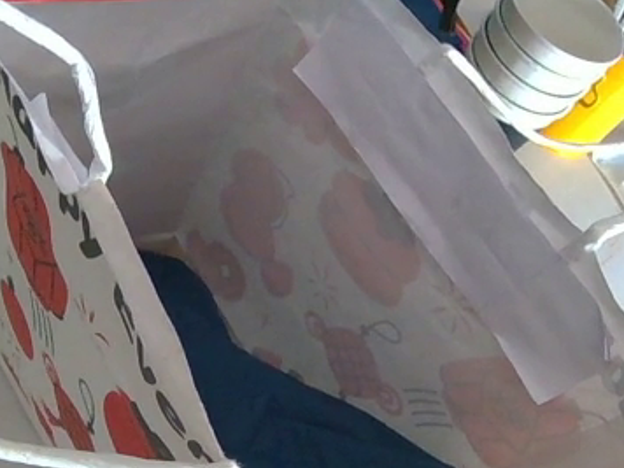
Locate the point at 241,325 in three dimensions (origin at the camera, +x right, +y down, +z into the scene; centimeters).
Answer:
(-4.0, 5.1, 38.3)

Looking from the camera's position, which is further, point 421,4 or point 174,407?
point 421,4

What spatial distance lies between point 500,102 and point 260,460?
0.317 meters

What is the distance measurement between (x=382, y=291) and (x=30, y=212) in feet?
0.455

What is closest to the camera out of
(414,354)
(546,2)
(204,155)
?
(414,354)

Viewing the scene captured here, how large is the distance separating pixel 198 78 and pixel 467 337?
0.144 meters

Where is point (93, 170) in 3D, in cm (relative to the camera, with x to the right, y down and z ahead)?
(-5.2, -1.5, 16.3)

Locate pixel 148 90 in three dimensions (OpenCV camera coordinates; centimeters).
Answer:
(-6.3, -5.5, 26.5)

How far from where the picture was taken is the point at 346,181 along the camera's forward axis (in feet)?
0.911

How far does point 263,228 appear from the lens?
33.5 cm

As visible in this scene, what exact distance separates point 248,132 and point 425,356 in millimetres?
127

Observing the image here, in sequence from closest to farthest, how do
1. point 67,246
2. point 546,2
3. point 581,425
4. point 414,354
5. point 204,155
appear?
point 67,246 < point 581,425 < point 414,354 < point 204,155 < point 546,2

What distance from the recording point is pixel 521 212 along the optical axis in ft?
0.722

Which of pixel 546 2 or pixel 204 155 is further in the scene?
pixel 546 2

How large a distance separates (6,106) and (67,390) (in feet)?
0.362

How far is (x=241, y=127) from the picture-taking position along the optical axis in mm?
315

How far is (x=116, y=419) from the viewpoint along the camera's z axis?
8.46 inches

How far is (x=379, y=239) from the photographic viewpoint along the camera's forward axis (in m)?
0.273

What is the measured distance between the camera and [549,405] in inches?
9.07

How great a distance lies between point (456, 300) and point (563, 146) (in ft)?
1.365

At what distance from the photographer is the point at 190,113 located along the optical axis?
299mm

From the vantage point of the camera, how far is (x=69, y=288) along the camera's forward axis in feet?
0.689

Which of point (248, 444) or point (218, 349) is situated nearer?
point (248, 444)
